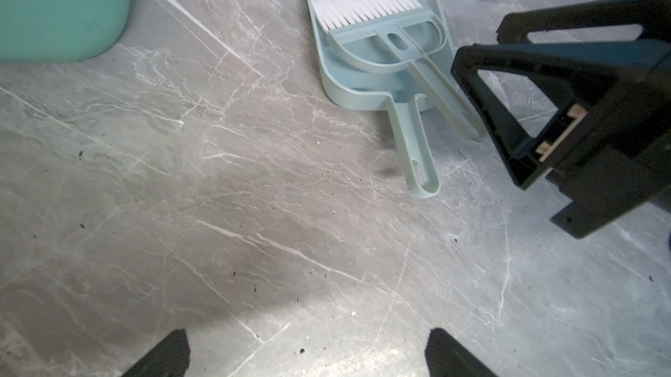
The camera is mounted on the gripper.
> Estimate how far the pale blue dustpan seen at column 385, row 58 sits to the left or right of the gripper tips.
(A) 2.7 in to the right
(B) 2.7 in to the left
(A) 2.7 in to the right
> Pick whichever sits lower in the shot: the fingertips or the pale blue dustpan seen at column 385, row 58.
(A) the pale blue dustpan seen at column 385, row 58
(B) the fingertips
(B) the fingertips
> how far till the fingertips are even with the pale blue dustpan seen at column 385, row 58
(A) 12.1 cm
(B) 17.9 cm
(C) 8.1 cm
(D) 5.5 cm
(B) 17.9 cm
